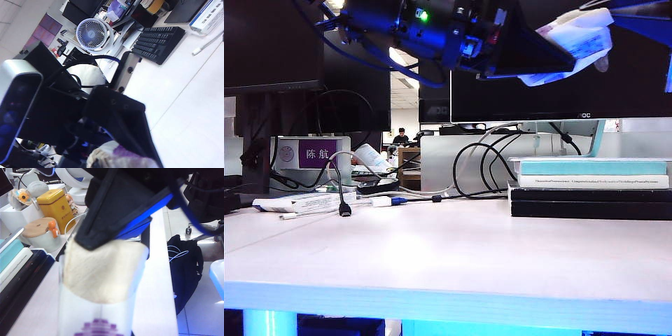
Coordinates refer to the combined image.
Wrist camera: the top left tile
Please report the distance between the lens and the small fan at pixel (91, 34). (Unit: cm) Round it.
136
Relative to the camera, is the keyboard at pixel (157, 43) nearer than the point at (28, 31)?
Yes
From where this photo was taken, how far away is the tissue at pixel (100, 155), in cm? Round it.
10
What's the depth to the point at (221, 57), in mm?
459
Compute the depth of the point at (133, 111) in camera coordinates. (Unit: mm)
192
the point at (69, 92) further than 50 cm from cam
No
